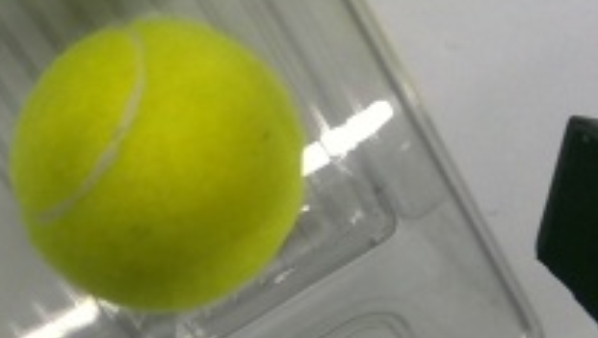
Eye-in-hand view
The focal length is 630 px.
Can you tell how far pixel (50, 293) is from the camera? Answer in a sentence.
Along the camera's viewing axis, pixel (50, 293) is 7.2 inches out.
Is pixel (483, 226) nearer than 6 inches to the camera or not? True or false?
false
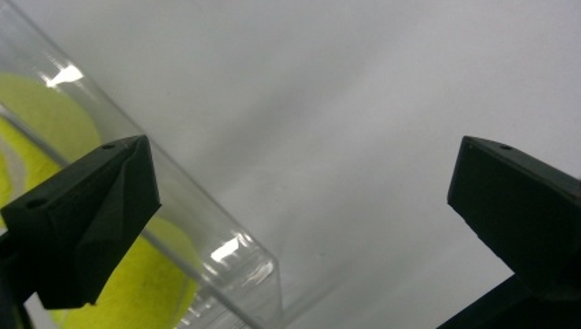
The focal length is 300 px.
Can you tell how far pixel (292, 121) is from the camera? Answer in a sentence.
Along the camera's viewing axis, pixel (292, 121) is 7.0 inches out.
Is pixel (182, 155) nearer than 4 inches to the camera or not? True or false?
false
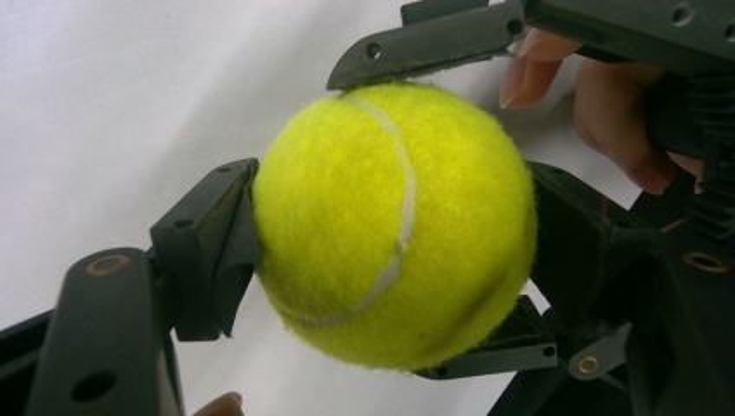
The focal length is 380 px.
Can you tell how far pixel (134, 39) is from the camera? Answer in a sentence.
Along the camera's viewing axis, pixel (134, 39) is 5.3 inches out.
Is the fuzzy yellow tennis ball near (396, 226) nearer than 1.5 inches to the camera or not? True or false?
false
